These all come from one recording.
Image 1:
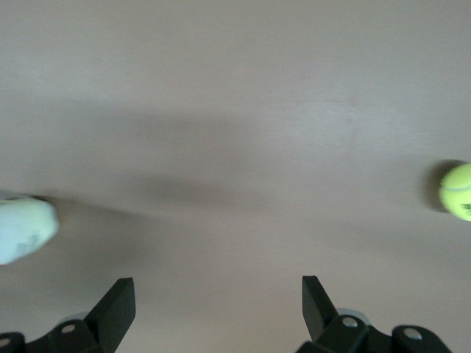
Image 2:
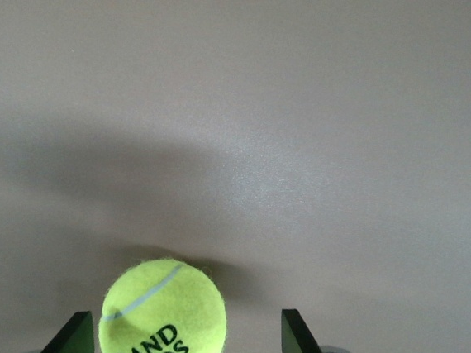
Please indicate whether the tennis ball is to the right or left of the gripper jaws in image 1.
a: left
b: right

b

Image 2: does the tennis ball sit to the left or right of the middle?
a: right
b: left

b

